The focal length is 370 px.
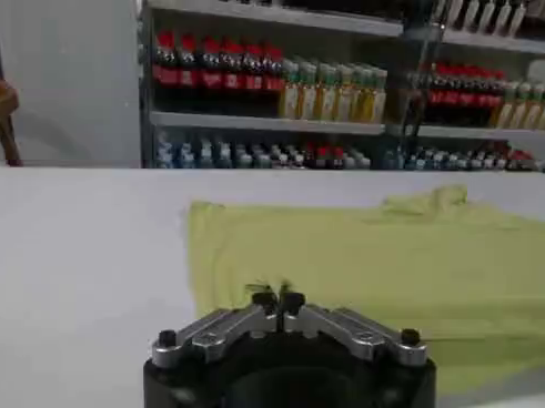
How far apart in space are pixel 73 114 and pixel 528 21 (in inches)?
78.12

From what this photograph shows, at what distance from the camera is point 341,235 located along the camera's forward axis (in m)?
0.443

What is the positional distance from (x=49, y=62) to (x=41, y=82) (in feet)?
0.318

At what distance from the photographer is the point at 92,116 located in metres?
1.685

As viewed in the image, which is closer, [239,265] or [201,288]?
[201,288]

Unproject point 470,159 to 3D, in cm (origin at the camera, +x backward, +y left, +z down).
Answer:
(-174.0, -91.5, -20.8)

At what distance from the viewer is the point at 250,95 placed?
4.277ft

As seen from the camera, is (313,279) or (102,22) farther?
(102,22)

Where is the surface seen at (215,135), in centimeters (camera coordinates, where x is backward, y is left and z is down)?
(-147.8, 23.1, -27.6)

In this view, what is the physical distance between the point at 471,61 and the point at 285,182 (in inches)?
66.19

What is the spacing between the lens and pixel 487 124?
1.639 meters

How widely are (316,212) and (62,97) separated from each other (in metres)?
1.595

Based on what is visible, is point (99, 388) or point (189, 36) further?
point (189, 36)

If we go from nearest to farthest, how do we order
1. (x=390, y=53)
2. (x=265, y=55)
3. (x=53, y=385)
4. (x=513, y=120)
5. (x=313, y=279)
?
(x=53, y=385) < (x=313, y=279) < (x=265, y=55) < (x=390, y=53) < (x=513, y=120)

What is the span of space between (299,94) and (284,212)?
947 millimetres

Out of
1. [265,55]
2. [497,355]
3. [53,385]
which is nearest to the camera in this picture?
[53,385]

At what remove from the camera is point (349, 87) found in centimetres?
137.1

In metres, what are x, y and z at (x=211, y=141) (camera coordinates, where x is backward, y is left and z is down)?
(-1.450, 0.244, -0.248)

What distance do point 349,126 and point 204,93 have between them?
548 mm

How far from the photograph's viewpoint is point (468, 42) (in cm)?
142.2

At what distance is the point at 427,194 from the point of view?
0.605 meters

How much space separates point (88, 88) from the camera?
1.631 metres

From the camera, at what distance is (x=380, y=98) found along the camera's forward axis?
1.423 meters
